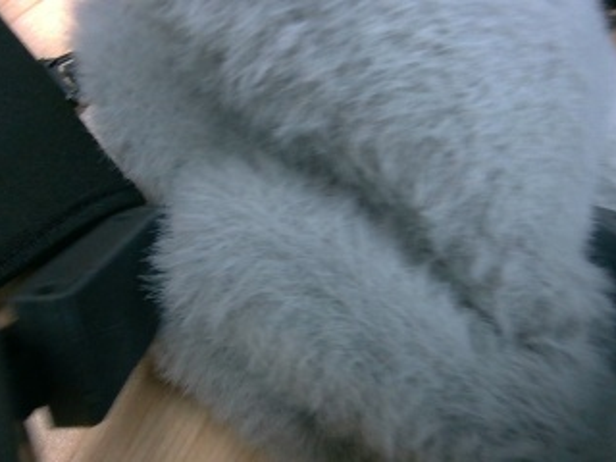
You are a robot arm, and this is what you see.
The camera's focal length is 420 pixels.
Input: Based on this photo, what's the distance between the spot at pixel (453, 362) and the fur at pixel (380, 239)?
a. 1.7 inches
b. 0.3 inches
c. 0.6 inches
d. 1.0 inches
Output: d
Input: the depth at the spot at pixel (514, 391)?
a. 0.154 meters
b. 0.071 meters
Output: b
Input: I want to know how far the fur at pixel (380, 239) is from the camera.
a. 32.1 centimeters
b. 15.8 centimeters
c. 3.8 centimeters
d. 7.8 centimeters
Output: d
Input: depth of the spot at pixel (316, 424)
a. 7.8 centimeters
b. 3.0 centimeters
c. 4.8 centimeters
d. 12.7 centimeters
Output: a
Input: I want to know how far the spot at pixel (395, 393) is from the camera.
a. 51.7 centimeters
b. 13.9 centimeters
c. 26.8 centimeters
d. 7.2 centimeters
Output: d
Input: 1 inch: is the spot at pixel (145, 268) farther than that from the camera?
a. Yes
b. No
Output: a
